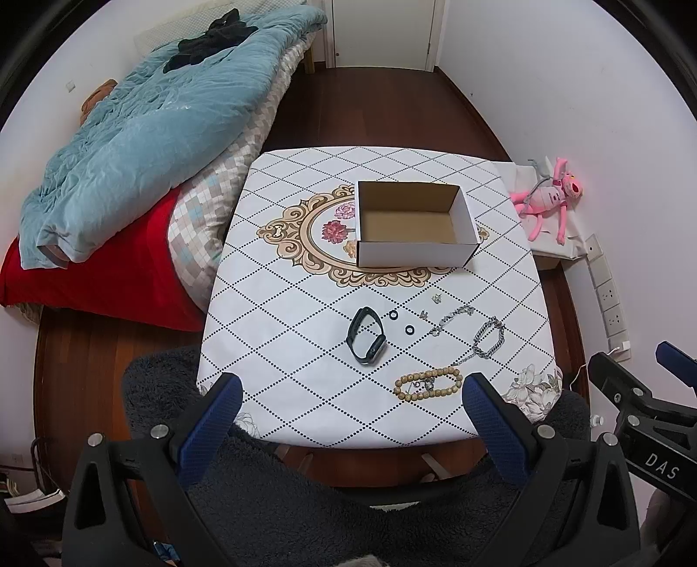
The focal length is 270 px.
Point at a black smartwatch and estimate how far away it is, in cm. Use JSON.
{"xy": [378, 343], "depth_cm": 33.7}
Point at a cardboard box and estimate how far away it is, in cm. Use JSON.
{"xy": [407, 223], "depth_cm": 43.0}
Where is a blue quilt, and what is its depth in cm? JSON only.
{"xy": [158, 128], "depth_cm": 34.3}
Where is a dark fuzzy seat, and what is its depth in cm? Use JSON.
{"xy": [269, 516], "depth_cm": 21.5}
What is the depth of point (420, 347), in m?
0.354
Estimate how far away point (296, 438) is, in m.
0.308
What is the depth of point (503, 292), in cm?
38.5
